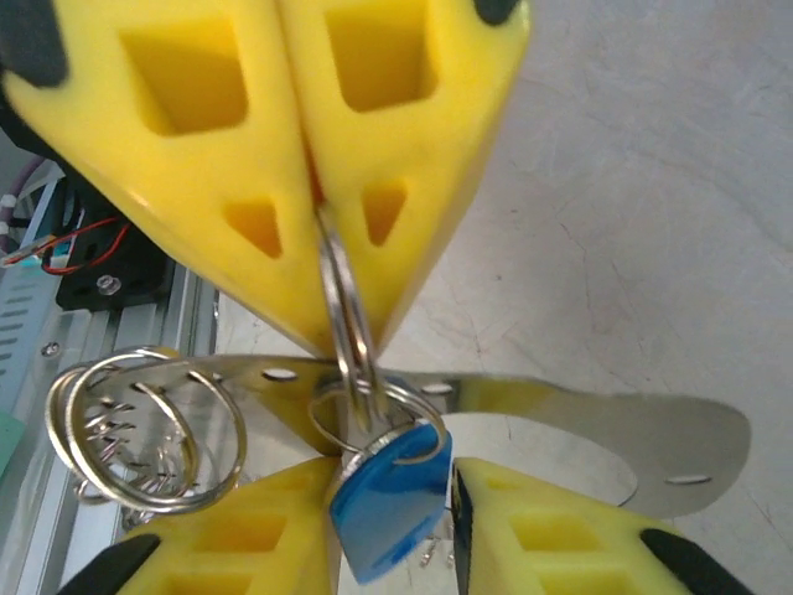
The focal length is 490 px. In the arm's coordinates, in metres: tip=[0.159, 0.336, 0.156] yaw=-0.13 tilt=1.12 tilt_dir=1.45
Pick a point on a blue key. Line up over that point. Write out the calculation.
Blue key: pixel (390, 502)
Going straight down, the gripper lands at: (398, 482)
Offset right in the picture ~ -0.001 m
Offset up in the picture ~ -0.005 m
Picture right, in the arm's axes = (cos(yaw), sin(yaw)) = (cos(-0.13), sin(-0.13)) = (0.992, -0.130)
Picture up, in the arm's axes = (-sin(yaw), cos(yaw)) = (0.130, 0.992)
Move = offset right * picture right + offset up * picture up = -0.001 * (0.992, -0.130) + (-0.005) * (0.130, 0.992) = (-0.002, -0.005) m
New position = tip + move = (0.159, 0.336) + (-0.002, -0.005) = (0.157, 0.331) m
Length of the move = sqrt((-0.002)**2 + (-0.005)**2) = 0.005 m
Lined up already (within 0.02 m)? 0.005 < 0.02, so yes
